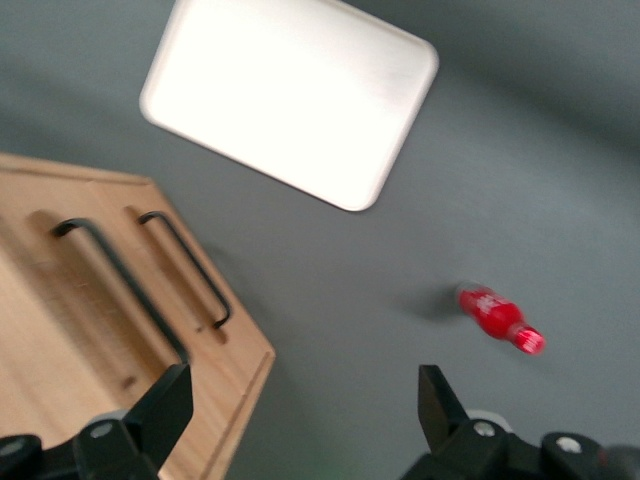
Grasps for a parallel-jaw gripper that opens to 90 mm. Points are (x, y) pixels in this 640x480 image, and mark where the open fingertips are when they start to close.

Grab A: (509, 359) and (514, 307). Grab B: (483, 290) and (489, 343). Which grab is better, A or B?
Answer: A

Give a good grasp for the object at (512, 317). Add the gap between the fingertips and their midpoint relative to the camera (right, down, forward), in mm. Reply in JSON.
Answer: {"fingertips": [[506, 351], [528, 313]], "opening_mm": 52, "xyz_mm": [226, 108, 448]}

